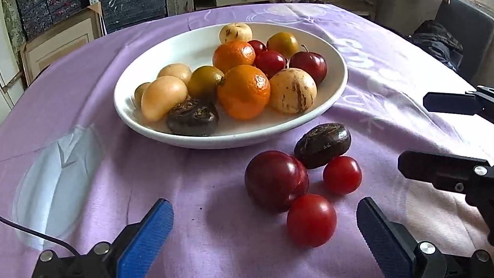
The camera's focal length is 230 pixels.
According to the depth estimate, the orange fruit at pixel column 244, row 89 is 7 inches from the camera.
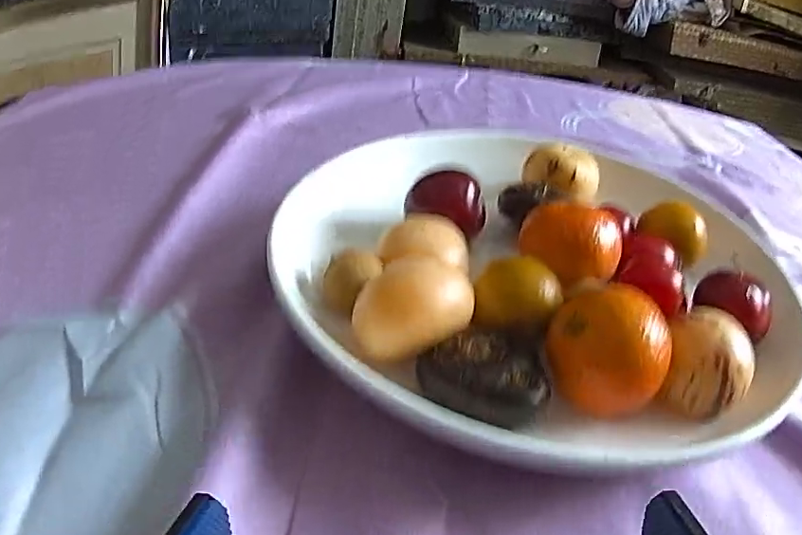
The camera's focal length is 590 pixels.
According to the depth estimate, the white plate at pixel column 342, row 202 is 12 inches from the camera.
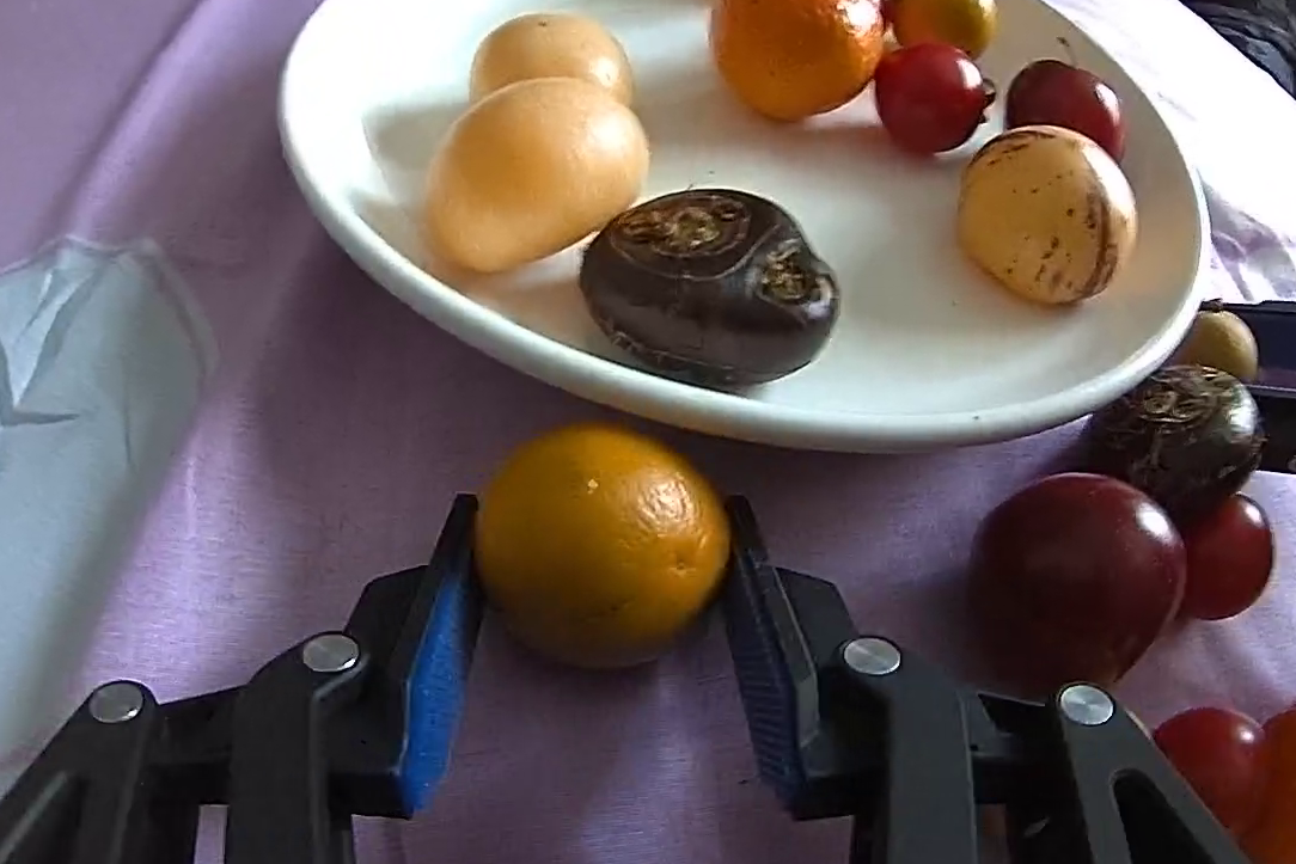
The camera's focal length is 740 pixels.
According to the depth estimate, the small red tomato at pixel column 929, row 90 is 7 inches from the camera.
